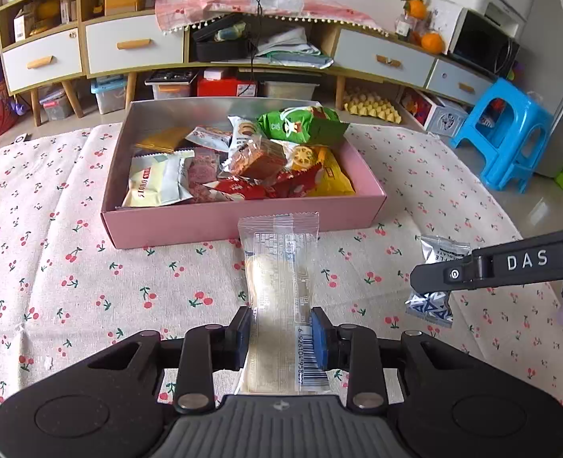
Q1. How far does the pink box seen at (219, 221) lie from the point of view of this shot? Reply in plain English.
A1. The camera is 231 millimetres from the pink box seen at (219, 221).

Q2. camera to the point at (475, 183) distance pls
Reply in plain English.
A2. Looks like 391 millimetres.

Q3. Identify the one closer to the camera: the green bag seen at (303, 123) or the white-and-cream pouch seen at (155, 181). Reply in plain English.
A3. the white-and-cream pouch

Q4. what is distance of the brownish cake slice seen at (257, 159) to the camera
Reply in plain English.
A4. Approximately 238 millimetres.

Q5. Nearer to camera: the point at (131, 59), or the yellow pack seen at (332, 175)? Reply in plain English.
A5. the yellow pack seen at (332, 175)

